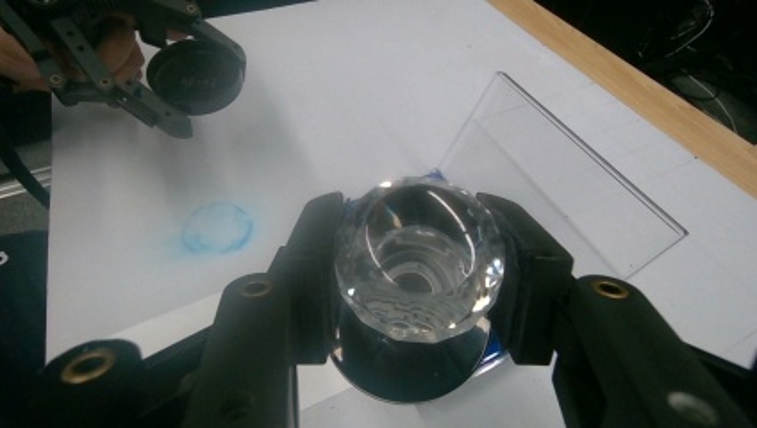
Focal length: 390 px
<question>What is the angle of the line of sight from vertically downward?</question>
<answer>37 deg</answer>
